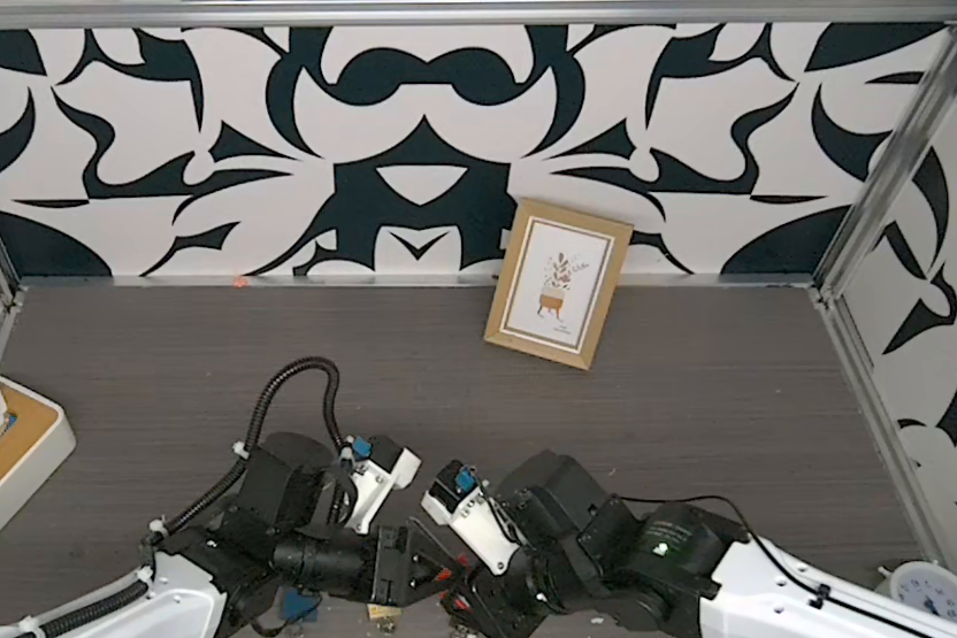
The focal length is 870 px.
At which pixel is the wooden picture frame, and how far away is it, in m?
(560, 279), 1.116 m
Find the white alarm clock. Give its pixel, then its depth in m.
(934, 585), 0.924 m
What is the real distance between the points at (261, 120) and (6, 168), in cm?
34.6
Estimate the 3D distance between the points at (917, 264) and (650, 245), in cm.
33.4
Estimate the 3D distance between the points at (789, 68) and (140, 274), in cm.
90.1
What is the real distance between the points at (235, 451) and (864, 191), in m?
0.954
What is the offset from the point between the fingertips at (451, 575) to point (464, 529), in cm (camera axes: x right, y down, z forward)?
0.4, -5.7, -8.3
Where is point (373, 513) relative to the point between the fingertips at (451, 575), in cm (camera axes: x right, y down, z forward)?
-7.1, -6.4, -4.7
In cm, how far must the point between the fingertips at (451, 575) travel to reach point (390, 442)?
13.5
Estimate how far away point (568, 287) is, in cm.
111.6
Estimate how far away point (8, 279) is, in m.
1.263
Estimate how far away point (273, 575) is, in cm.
66.8
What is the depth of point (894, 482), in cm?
109.3
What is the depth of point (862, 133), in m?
1.112
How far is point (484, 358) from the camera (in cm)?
115.9
